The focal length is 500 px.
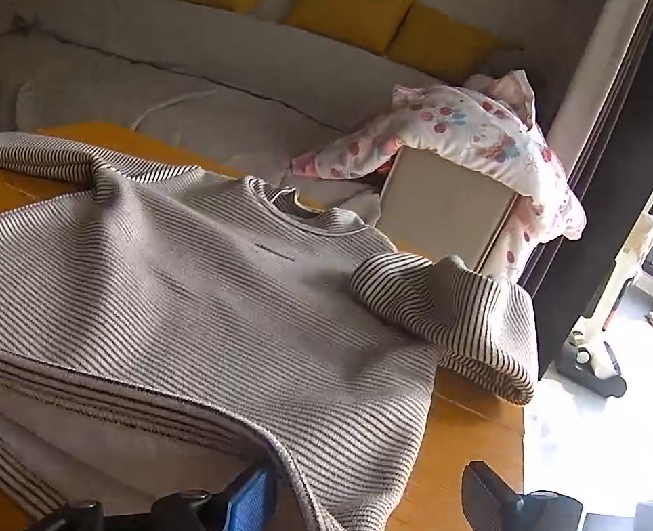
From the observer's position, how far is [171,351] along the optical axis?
0.848ft

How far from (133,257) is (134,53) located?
1843mm

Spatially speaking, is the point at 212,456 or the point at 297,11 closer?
the point at 212,456

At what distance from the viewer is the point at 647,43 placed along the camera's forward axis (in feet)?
3.43

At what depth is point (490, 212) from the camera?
916 millimetres

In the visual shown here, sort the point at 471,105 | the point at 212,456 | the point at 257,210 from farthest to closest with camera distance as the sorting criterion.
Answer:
1. the point at 471,105
2. the point at 257,210
3. the point at 212,456

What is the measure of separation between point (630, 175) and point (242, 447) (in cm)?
140.4

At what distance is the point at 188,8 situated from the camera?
1.75 m

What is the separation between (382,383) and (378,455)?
0.06m

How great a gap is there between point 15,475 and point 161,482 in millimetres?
67

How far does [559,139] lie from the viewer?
1117mm

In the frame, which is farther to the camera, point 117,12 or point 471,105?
point 117,12

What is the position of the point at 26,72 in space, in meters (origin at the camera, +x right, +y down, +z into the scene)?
(-0.919, -0.632, 1.285)

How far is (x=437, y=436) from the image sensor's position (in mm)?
279

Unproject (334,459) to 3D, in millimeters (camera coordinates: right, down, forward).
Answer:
(3, 88, 220)

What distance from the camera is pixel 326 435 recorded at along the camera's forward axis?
9.07 inches

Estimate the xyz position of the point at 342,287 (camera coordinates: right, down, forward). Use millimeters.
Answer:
(12, 17, 387)

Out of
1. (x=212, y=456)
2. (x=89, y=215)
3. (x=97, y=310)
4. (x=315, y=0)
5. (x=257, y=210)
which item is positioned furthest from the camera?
(x=315, y=0)

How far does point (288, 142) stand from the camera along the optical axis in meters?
1.17

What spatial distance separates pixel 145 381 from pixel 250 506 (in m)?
0.15

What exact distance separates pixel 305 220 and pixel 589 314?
1522 millimetres

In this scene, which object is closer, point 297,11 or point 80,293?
point 80,293

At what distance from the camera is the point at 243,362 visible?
0.884ft
